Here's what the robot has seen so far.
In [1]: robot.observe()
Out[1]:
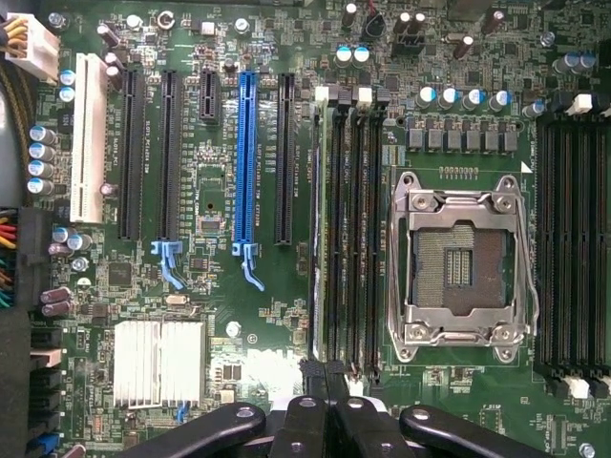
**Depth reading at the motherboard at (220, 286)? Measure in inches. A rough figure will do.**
8 in.

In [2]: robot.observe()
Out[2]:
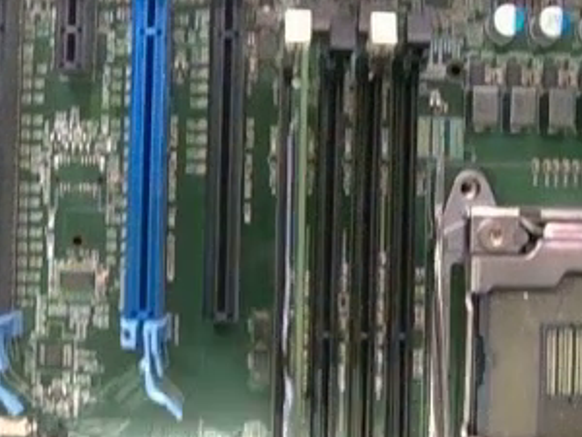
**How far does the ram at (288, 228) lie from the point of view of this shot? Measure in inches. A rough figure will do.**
8 in.

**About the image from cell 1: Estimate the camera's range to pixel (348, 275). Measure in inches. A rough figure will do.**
8 in.

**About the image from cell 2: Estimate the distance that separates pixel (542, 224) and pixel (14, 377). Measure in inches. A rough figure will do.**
6 in.

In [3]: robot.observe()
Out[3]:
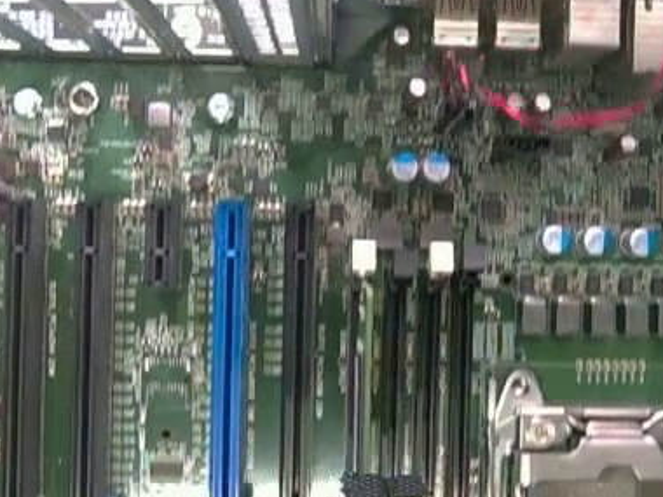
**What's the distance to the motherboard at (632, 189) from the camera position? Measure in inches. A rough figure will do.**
8 in.

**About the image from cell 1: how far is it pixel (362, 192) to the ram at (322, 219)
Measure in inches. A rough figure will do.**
1 in.

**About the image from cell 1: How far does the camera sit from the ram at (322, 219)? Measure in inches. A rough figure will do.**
8 in.

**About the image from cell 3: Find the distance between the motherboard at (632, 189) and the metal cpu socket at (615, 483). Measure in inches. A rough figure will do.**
4 in.

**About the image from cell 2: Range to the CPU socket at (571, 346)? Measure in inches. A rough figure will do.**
8 in.

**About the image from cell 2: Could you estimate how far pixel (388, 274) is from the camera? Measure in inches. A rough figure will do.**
8 in.

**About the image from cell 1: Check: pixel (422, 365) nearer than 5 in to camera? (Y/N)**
N.

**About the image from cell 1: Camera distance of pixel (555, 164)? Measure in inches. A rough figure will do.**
8 in.

